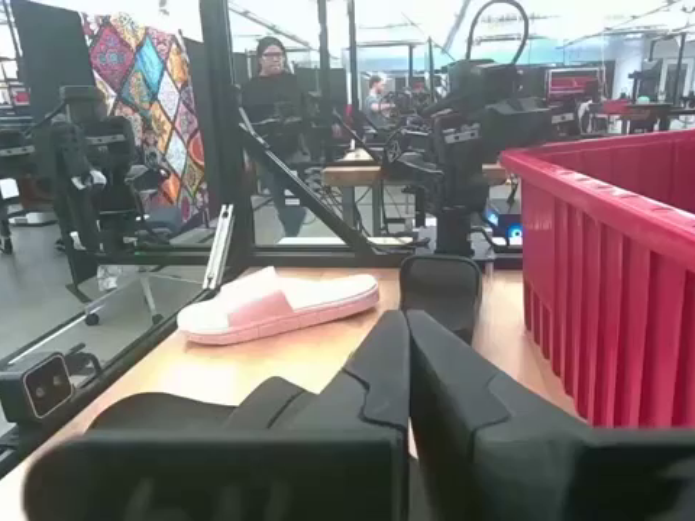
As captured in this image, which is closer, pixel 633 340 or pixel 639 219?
pixel 639 219

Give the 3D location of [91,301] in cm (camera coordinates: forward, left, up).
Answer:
(299.8, 159.9, -25.7)

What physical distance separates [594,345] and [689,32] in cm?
553.2

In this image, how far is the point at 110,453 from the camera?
1.36 inches

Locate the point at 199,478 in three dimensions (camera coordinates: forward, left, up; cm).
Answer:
(3.5, 1.1, -1.6)

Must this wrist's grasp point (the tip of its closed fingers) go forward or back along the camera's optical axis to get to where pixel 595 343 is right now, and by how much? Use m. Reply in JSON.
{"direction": "forward", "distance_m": 0.220}

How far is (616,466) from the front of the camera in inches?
1.34

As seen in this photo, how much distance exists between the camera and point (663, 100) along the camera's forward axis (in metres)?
4.540

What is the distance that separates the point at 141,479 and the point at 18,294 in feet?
12.975

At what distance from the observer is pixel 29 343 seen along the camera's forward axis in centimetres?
254.5

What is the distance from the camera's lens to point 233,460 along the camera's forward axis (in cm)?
3.4

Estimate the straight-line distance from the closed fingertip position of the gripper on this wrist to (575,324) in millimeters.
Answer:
311

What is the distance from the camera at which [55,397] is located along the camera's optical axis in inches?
16.47

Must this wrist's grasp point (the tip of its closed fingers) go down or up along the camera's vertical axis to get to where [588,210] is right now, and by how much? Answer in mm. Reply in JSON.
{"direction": "up", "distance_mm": 49}

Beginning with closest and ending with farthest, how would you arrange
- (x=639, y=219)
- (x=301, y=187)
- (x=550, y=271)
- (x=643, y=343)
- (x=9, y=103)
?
(x=639, y=219), (x=643, y=343), (x=550, y=271), (x=301, y=187), (x=9, y=103)

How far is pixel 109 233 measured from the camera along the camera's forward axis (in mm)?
849

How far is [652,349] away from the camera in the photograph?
251mm

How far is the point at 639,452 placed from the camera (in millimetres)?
34

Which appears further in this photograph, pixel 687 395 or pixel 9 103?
pixel 9 103

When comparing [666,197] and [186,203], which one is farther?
[186,203]

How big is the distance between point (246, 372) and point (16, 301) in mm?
3366

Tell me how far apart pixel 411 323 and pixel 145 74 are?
153.61 inches

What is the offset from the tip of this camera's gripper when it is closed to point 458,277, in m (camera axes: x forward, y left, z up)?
(0.471, -0.123, -0.002)

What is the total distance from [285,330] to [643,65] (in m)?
5.290

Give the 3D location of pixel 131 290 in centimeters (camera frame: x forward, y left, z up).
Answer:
(318.4, 143.9, -19.6)

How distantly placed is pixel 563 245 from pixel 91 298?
326.0cm

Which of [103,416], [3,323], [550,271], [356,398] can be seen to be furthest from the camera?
[3,323]
